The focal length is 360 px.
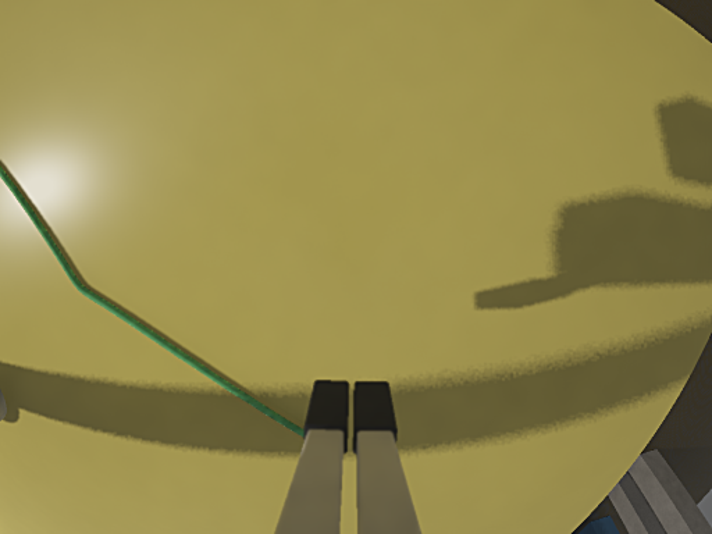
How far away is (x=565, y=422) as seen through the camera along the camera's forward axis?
0.542ft

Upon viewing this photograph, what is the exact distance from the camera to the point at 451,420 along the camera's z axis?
6.20 inches

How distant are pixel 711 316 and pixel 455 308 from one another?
0.190 meters

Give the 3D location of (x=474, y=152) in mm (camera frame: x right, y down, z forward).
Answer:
(40, -39, 113)

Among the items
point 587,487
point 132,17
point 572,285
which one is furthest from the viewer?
point 587,487

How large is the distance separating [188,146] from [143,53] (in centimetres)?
4.1

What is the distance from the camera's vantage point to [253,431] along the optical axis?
0.516 feet

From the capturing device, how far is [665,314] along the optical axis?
142 millimetres

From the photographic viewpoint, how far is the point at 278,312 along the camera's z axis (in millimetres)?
133

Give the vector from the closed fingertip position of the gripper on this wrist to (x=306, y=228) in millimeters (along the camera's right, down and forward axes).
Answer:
(-16, -46, 32)

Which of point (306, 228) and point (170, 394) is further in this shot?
point (170, 394)

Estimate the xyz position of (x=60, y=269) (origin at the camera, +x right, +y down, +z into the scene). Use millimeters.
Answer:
(-134, 1, 123)

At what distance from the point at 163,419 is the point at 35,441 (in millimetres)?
160

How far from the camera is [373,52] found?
0.328ft

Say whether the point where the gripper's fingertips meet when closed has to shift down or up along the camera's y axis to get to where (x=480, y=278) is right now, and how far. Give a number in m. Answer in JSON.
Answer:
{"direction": "up", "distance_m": 0.028}

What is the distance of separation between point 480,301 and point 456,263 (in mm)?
20

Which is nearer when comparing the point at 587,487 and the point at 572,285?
the point at 572,285

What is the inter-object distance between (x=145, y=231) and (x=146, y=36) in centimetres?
7.3

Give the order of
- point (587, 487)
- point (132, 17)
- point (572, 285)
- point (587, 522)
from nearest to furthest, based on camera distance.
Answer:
1. point (132, 17)
2. point (572, 285)
3. point (587, 487)
4. point (587, 522)

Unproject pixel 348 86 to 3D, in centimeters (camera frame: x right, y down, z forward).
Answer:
(-0.2, -5.7, 10.4)

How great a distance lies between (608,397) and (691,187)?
0.124m

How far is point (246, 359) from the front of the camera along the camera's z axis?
141mm

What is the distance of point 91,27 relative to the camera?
0.287ft

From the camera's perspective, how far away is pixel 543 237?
0.124m

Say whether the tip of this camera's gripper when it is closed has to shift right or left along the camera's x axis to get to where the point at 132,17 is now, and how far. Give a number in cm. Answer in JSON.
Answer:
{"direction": "left", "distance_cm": 7.9}

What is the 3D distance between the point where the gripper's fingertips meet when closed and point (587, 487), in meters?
0.255

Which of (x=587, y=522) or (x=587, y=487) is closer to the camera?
(x=587, y=487)
